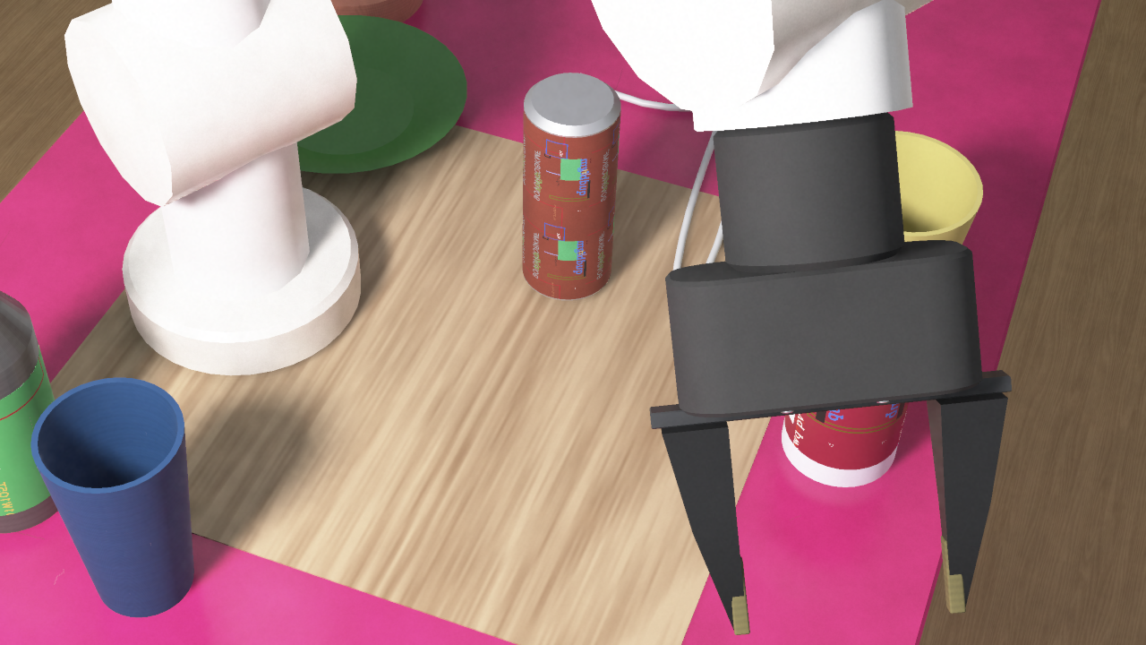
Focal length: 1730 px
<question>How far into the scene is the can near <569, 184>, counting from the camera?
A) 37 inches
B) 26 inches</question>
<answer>A</answer>
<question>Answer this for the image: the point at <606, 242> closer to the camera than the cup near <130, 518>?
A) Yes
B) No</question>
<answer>B</answer>
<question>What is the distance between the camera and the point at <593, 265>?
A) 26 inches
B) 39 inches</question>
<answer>B</answer>
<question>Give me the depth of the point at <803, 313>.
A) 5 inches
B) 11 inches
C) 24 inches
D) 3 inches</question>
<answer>C</answer>
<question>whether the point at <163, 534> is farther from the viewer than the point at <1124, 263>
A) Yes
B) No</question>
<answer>B</answer>
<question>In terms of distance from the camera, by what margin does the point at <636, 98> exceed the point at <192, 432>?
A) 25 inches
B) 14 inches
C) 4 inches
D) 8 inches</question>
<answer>D</answer>
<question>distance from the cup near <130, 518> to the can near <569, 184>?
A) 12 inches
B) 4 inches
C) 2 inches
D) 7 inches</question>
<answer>A</answer>
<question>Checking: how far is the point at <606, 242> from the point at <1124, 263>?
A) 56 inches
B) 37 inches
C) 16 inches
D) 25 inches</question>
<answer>A</answer>
